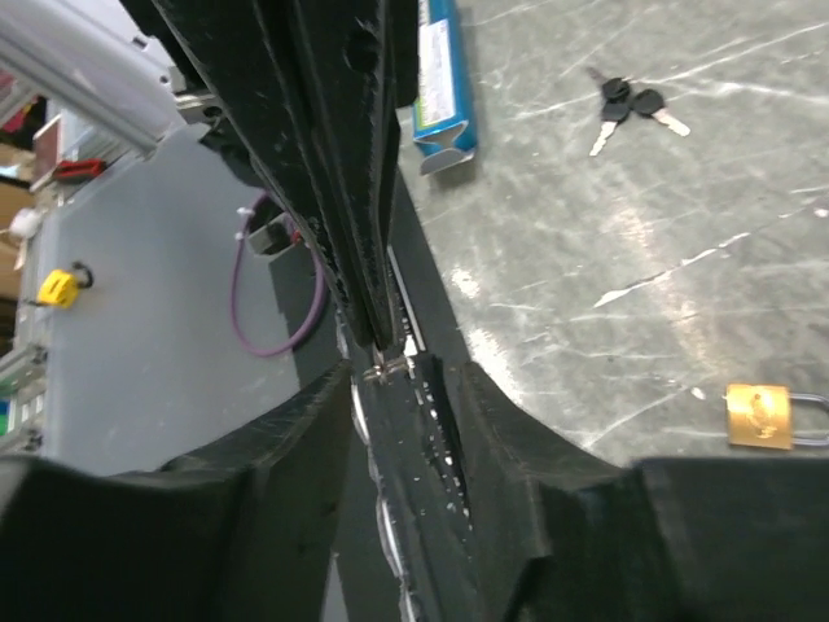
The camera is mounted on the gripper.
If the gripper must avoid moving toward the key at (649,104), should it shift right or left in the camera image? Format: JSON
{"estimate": "left"}
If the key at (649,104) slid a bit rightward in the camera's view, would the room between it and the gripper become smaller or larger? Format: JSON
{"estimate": "larger"}
